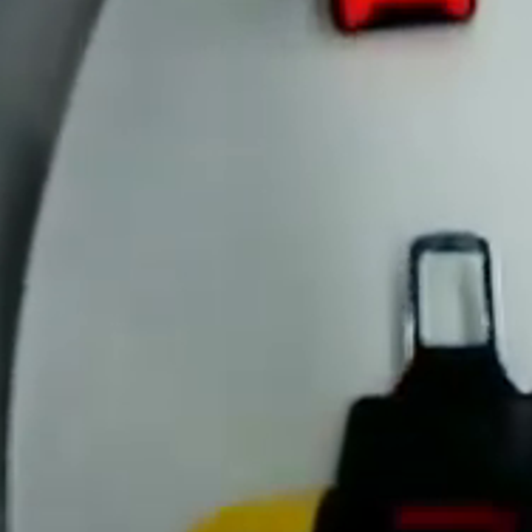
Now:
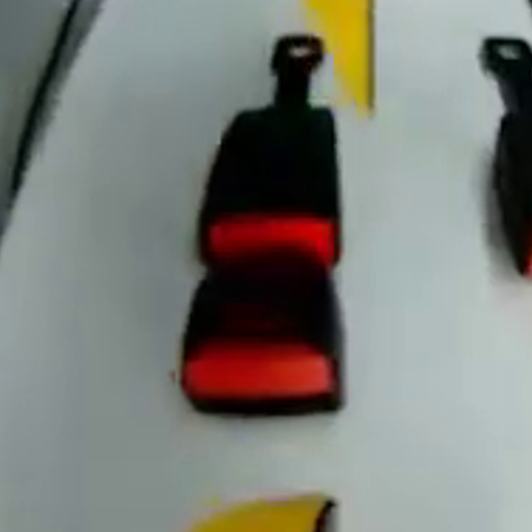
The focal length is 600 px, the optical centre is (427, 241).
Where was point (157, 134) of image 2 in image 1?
out of view
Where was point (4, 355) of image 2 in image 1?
[95, 133]
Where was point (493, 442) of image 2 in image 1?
out of view
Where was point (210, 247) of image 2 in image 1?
out of view
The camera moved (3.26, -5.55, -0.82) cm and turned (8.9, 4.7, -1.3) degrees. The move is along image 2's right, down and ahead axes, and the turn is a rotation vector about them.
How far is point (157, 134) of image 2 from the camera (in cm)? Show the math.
Match in image 1: out of view, so can't triangulate
Estimated depth ≈ 25.9 cm
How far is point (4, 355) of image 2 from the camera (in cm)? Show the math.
Match in image 1: (95, 133)
Lens distortion: too large to triangulate
Estimated depth ≈ 18.4 cm
